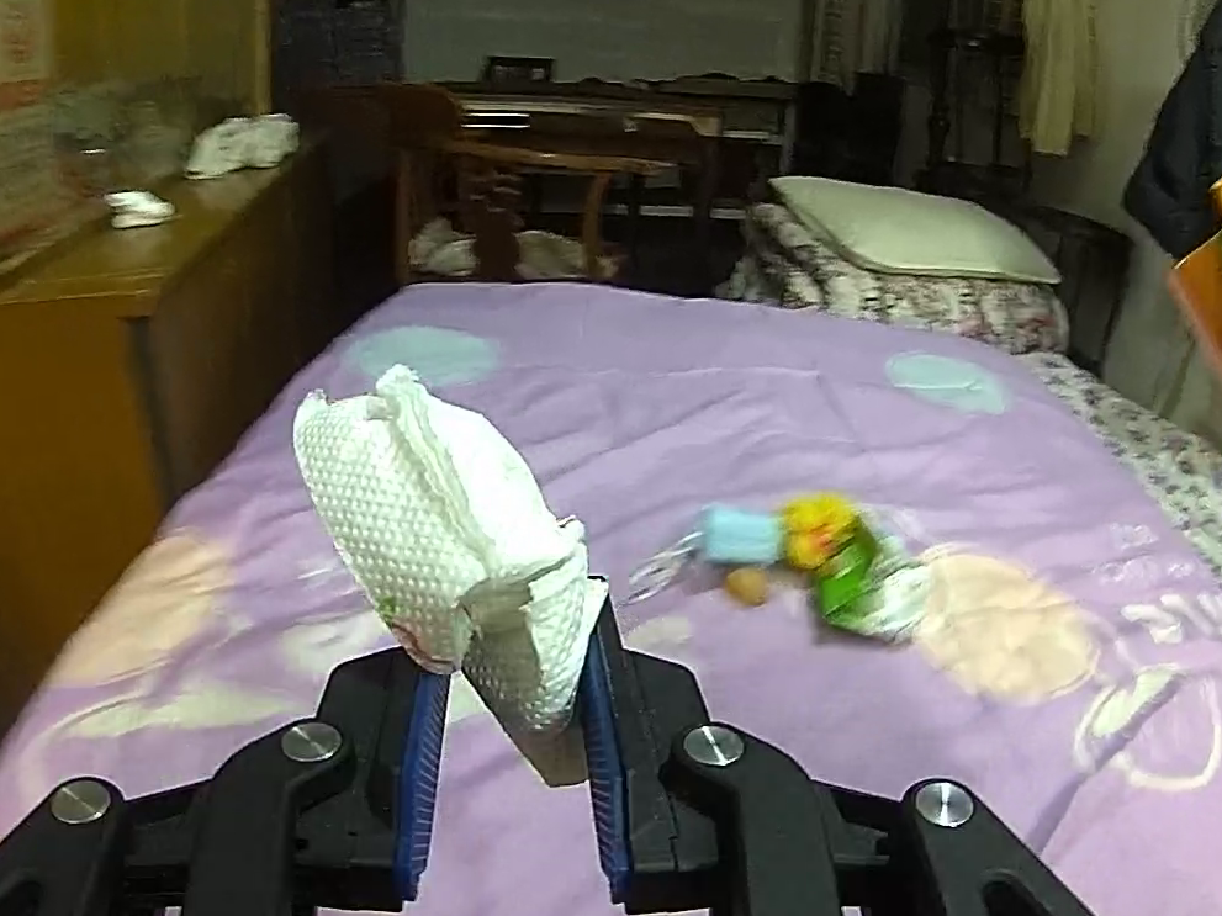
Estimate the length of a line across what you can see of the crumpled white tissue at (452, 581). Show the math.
Real size ≈ 2.9 cm
Edge pixels: (393, 634), (545, 502)
Size in pixels = sqrt((545 - 393)^2 + (634 - 502)^2) = 201 px
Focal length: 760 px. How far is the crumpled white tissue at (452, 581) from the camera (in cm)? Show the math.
Depth = focal length * real size / size in pixels = 760 * 2.9 / 201 = 11.0 cm
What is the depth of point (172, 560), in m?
0.482
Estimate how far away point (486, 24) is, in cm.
313.7
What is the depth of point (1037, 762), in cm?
32.5
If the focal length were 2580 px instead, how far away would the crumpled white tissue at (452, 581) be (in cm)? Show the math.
Depth = focal length * real size / size in pixels = 2580 * 2.9 / 201 = 37.2 cm
